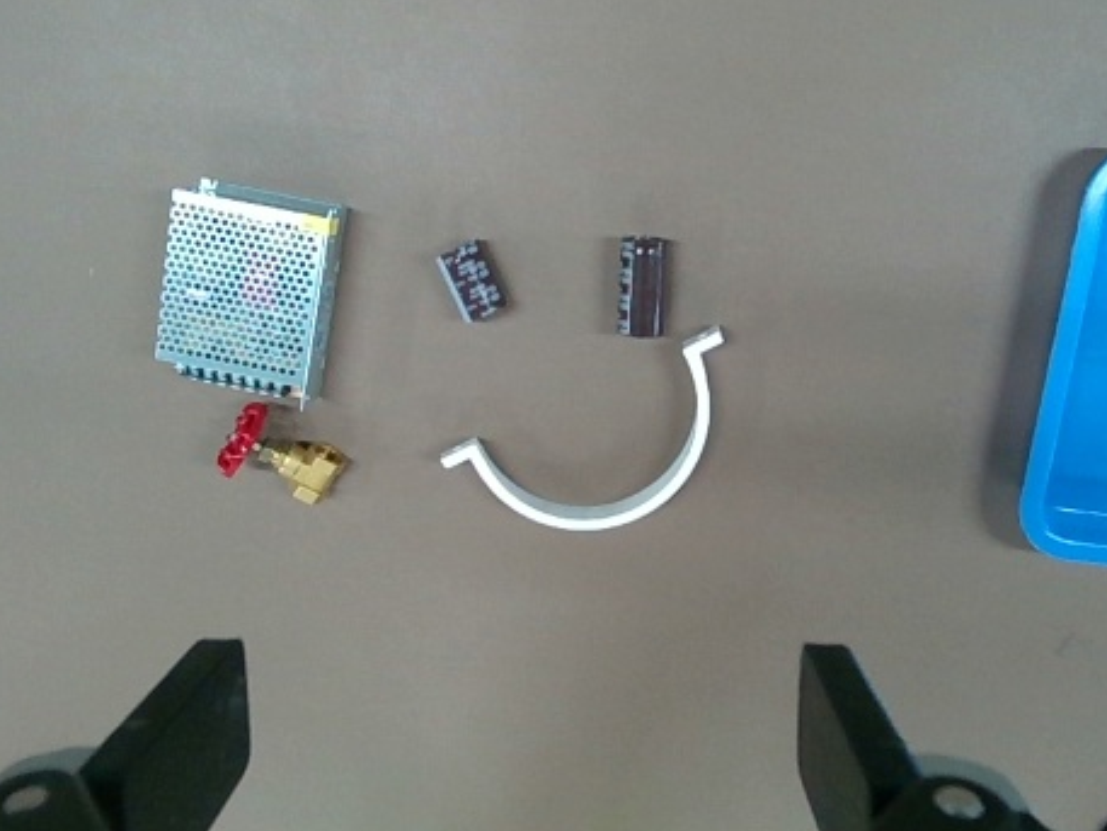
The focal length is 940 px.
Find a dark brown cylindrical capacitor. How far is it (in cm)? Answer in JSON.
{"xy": [640, 274], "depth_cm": 58.5}
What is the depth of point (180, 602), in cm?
66.3
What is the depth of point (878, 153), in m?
0.59
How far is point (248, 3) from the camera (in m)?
0.59
